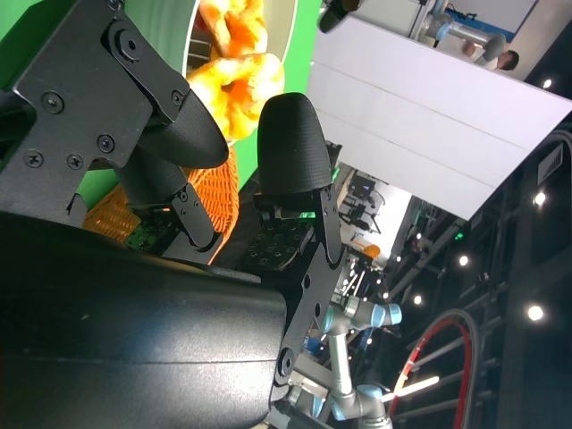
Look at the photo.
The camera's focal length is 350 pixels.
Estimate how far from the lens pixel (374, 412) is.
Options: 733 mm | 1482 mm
1482 mm

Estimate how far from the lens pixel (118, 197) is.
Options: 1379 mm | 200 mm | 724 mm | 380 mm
380 mm

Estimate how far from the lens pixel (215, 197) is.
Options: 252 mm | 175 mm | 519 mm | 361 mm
519 mm

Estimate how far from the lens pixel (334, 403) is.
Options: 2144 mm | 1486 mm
1486 mm

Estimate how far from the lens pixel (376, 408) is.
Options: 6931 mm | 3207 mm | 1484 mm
1484 mm

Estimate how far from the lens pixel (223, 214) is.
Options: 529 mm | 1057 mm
529 mm

